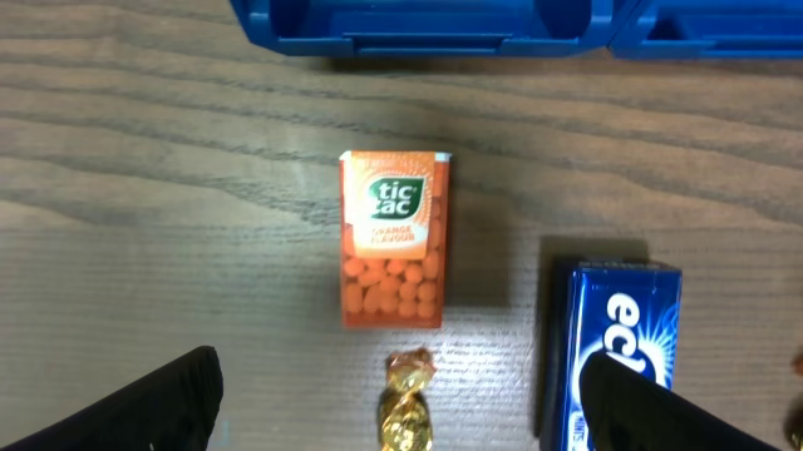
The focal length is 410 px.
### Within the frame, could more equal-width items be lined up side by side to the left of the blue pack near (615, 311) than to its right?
yes

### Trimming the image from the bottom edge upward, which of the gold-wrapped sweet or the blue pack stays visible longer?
the blue pack

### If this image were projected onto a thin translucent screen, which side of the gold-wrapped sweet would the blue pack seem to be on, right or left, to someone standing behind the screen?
left

